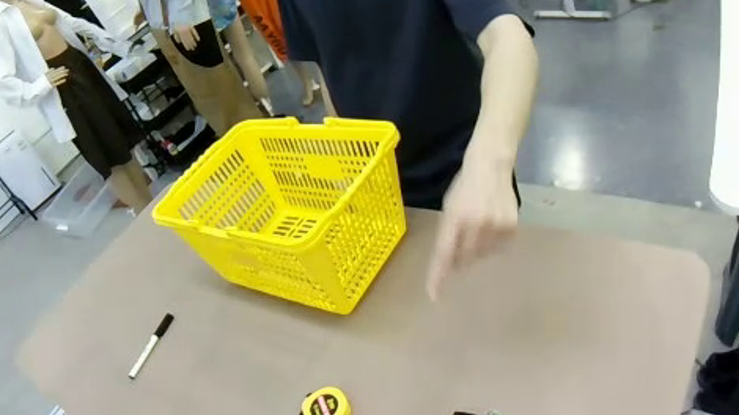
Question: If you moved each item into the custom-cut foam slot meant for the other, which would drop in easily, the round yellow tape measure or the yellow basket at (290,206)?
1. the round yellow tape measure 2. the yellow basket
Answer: 1.

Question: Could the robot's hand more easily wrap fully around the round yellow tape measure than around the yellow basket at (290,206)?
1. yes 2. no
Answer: 1.

